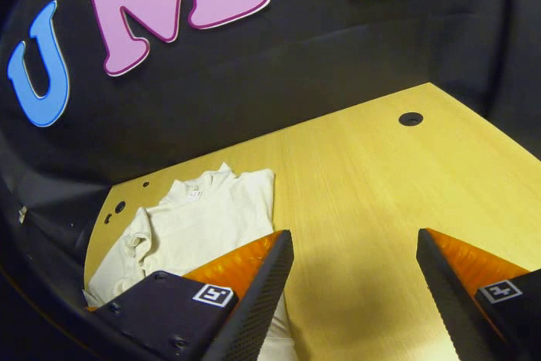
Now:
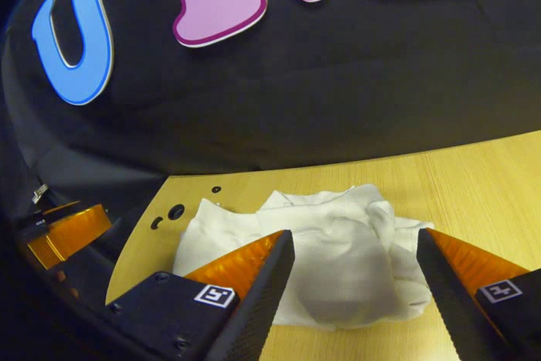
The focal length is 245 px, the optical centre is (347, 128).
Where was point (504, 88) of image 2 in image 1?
[314, 69]
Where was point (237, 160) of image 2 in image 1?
[154, 156]
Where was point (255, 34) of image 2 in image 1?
[147, 63]
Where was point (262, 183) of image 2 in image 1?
[175, 173]
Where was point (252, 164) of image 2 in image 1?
[165, 158]
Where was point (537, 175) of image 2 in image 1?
[363, 129]
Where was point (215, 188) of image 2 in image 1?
[145, 184]
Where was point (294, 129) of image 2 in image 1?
[182, 124]
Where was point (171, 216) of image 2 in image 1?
[117, 211]
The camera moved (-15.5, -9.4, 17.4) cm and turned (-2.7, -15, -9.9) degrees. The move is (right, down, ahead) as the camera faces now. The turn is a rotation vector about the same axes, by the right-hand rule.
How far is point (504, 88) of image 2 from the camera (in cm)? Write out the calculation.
Match in image 1: (314, 69)
Lens distortion: too large to triangulate
Depth ≈ 32.1 cm
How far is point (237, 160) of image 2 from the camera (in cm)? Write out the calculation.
Match in image 1: (154, 156)
Lens distortion: too large to triangulate
Depth ≈ 46.9 cm
